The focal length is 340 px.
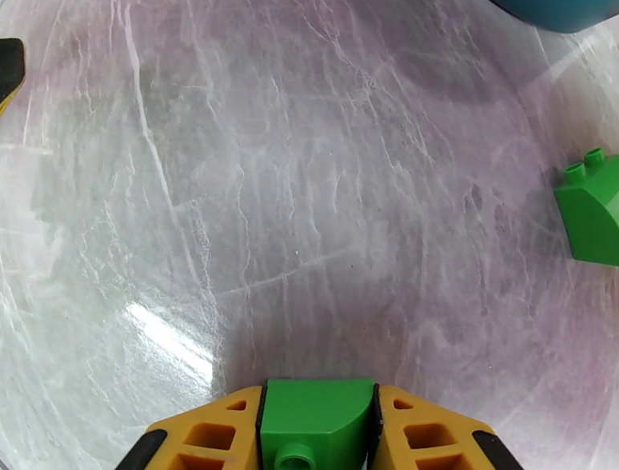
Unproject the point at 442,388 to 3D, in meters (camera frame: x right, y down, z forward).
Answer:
(0.043, 0.050, 0.095)

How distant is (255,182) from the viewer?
91 millimetres

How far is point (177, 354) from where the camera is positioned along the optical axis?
93 mm

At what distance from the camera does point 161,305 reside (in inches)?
3.64

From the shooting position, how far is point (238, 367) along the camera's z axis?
9.4cm

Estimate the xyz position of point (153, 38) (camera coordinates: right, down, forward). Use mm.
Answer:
(-53, -65, 88)

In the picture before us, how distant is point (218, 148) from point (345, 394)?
7.5 centimetres

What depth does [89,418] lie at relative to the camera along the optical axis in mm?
94

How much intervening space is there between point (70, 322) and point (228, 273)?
6.5 centimetres

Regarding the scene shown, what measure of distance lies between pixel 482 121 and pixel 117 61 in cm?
12.3

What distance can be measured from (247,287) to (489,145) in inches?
3.34

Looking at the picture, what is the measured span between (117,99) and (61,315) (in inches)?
3.03

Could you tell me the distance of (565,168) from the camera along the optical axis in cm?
9.3

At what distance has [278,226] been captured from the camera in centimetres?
9.2

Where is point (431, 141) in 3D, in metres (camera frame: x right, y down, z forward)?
(0.036, -0.028, 0.092)

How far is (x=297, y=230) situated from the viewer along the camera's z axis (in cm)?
9.2

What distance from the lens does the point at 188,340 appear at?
0.305 feet

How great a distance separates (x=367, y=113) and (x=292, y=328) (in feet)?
0.212
